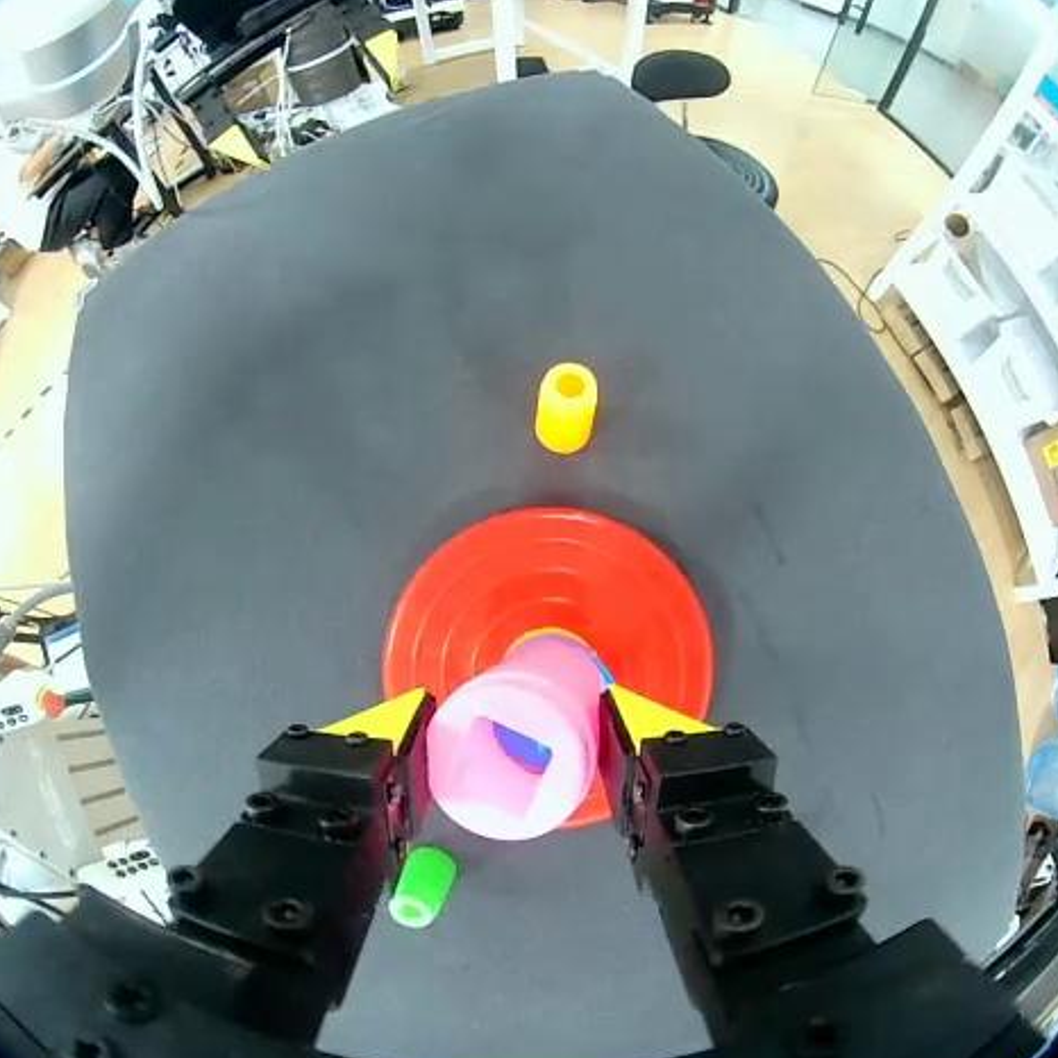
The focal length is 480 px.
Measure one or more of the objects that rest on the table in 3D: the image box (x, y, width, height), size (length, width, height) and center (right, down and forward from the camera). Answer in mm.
- yellow cylinder: [536, 363, 63, 91]; [28, 27, 52]; [20, -60, 246] mm

